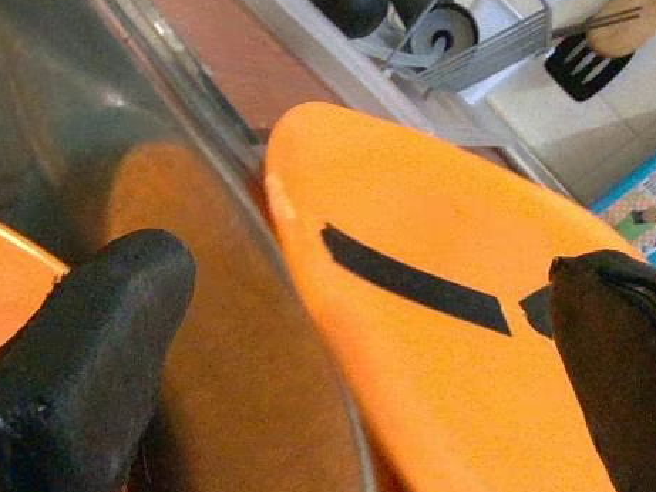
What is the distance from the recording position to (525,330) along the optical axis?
0.217 meters

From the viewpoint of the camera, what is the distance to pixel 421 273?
213mm

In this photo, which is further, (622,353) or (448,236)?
(448,236)

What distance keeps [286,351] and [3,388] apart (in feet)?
0.377

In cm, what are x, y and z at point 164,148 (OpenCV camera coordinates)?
(-5.6, -3.3, 19.5)

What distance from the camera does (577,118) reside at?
72.8 centimetres

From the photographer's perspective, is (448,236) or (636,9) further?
(636,9)

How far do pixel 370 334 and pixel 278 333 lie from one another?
2.8cm

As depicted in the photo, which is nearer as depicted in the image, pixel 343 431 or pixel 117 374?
pixel 117 374

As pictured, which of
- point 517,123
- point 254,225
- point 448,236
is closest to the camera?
point 254,225

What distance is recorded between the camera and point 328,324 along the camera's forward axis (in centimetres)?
16.6

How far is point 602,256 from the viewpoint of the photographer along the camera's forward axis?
0.300ft

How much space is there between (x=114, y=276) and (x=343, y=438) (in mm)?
94

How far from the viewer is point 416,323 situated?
7.40 inches

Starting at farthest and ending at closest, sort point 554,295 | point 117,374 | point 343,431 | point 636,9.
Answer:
point 636,9 > point 343,431 > point 554,295 > point 117,374

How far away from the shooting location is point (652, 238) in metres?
0.597

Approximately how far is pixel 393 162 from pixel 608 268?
17.1cm

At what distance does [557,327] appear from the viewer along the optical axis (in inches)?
4.01

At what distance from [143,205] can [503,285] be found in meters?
0.143

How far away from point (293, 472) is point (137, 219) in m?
0.100

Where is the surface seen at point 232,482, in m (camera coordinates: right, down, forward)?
(-0.027, 0.066, 0.162)

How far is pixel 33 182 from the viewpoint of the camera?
0.215 metres

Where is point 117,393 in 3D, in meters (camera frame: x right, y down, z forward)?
(-0.026, 0.018, 0.071)
